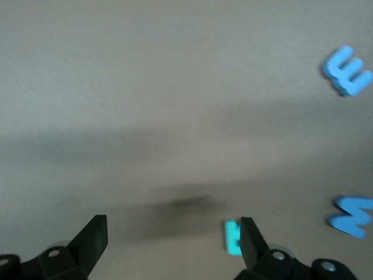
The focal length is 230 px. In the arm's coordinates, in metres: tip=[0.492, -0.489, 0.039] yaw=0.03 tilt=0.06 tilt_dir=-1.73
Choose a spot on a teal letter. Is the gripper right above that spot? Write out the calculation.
Teal letter: pixel (232, 235)
Spot straight below the gripper: (177, 203)
Offset right in the image ≈ 0.049 m
Offset up in the image ≈ -0.029 m
Image right, in the arm's axes = (cos(yaw), sin(yaw)) = (cos(0.03), sin(0.03)) = (1.000, 0.030)
Image up, in the arm's axes = (-sin(yaw), cos(yaw)) = (-0.030, 1.000)
Move = offset right × image right + offset up × image up = 0.049 × (1.000, 0.030) + (-0.029) × (-0.030, 1.000) = (0.050, -0.028) m
Target = tip + move = (0.492, -0.489) + (0.050, -0.028) = (0.542, -0.517) m
Distance to move = √(0.050² + (-0.028)²) = 0.057 m
Lined up (within 0.02 m)? 0.057 ≥ 0.02, so no
